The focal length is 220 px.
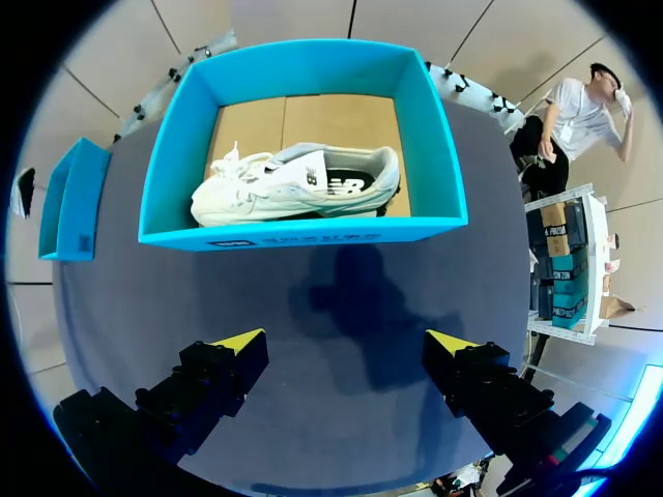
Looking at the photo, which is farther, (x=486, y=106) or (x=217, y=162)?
(x=486, y=106)

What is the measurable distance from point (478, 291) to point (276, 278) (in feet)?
1.169

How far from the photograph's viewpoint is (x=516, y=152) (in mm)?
979

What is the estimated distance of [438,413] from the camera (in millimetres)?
330

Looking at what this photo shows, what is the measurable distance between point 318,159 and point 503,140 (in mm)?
500

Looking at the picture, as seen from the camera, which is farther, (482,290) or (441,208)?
(482,290)

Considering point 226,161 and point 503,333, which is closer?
point 226,161

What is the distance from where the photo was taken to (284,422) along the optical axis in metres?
0.301

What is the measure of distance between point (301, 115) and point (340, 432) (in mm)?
589

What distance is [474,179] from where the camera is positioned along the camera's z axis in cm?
36.7

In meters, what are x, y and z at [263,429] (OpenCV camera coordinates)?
(-0.157, 0.333, 0.295)

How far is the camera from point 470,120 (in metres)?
0.379

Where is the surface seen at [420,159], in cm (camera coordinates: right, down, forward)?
(10.9, -13.9, 28.7)

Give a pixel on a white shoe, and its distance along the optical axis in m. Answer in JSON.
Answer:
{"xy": [301, 181], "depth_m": 0.222}

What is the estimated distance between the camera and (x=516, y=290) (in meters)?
0.364

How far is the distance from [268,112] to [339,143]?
153mm

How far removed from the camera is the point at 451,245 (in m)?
0.350

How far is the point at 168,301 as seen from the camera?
29.3 cm
